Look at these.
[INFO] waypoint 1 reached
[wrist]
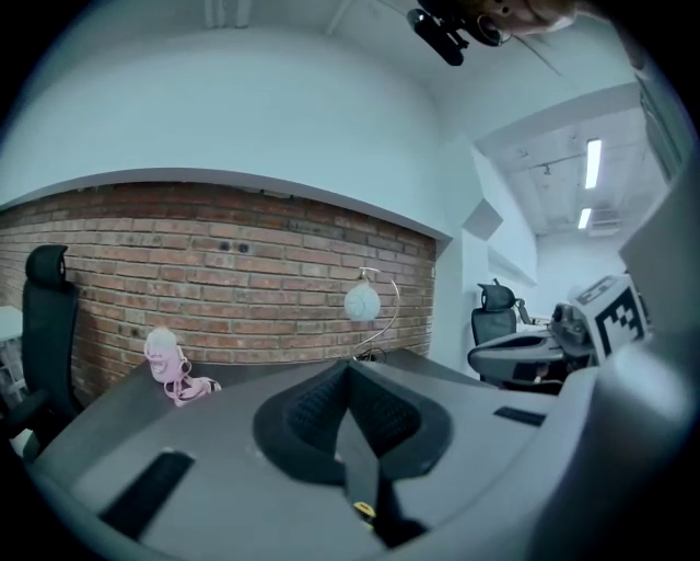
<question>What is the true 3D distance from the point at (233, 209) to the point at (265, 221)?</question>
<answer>Around 13.9 centimetres.</answer>
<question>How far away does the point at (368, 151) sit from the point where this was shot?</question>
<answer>Roughly 61.6 centimetres from the viewpoint.</answer>
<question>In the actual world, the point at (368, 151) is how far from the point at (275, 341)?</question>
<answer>My estimate is 89.2 centimetres.</answer>
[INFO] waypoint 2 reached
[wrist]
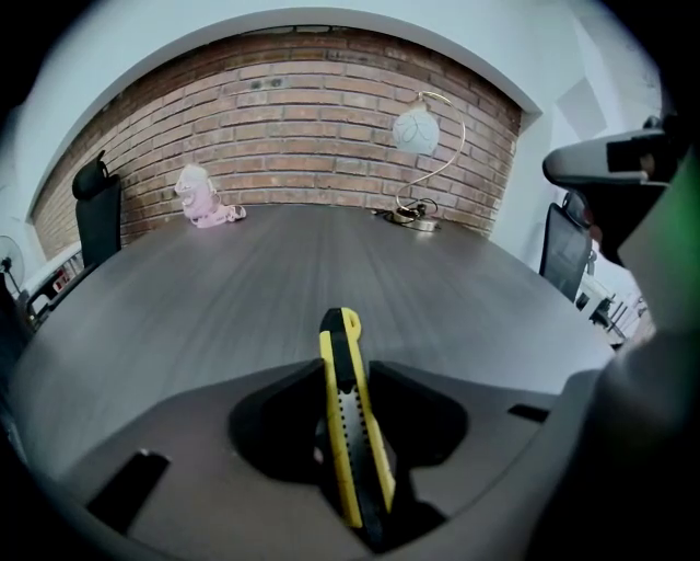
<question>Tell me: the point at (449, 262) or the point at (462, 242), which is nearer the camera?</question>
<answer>It's the point at (449, 262).</answer>
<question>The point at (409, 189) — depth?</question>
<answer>Estimated at 57.6 centimetres.</answer>
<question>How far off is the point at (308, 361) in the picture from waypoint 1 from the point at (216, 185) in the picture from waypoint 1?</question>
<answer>Around 80.3 centimetres.</answer>
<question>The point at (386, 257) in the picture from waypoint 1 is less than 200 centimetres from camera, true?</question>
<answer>Yes</answer>
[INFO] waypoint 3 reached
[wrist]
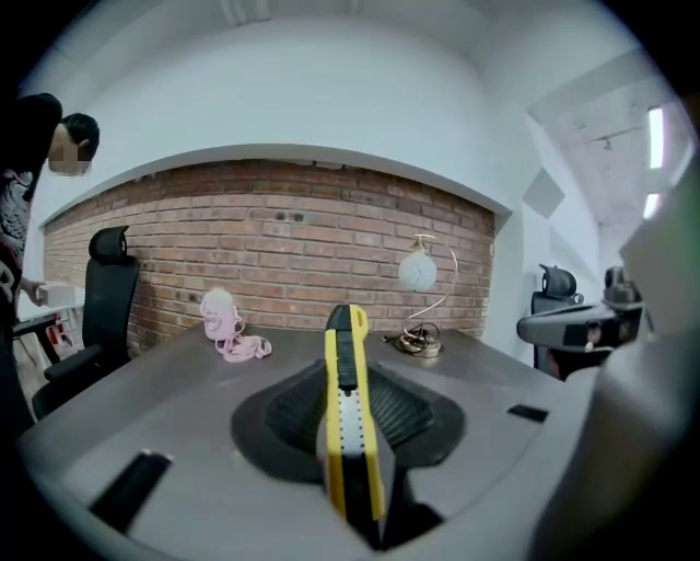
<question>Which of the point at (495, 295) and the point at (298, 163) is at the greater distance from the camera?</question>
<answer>It's the point at (495, 295).</answer>
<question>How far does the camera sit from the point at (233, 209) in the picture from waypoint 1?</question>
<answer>I'd say 52.6 centimetres.</answer>
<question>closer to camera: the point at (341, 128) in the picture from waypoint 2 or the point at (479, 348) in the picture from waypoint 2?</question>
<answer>The point at (479, 348) in the picture from waypoint 2, by the look of it.</answer>
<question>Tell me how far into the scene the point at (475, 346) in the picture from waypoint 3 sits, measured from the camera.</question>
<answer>Looks like 55.0 centimetres.</answer>
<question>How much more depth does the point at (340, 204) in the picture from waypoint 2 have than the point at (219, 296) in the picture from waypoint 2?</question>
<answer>That's about 43.6 centimetres.</answer>
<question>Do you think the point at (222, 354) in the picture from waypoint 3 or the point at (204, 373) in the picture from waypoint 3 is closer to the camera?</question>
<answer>The point at (204, 373) in the picture from waypoint 3 is closest.</answer>
